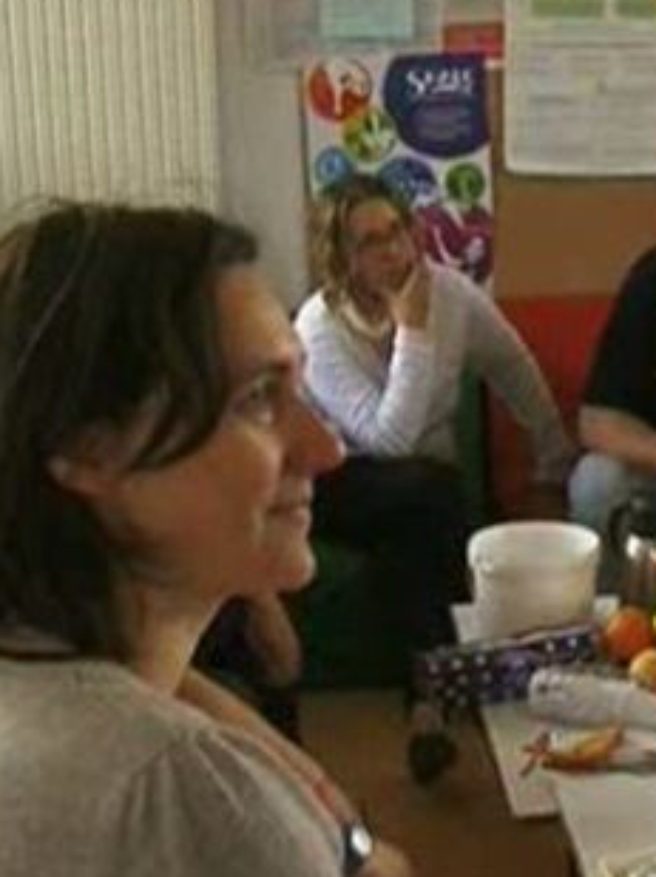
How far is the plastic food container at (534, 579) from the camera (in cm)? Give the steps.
Edge pixels: (467, 564), (599, 564)
Actual size ≈ 18.5 cm
Size in the image = 599 - 467 = 132 px
Focal length ≈ 1910 px
Depth = focal length * actual size / size in the image = 1910 * 18.5 / 132 = 267.7 cm
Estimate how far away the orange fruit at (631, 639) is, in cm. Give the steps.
Edge pixels: (627, 606), (627, 665)
Actual size ≈ 8.0 cm
Size in the image = 665 - 606 = 59 px
Depth = focal length * actual size / size in the image = 1910 * 8.0 / 59 = 259.0 cm
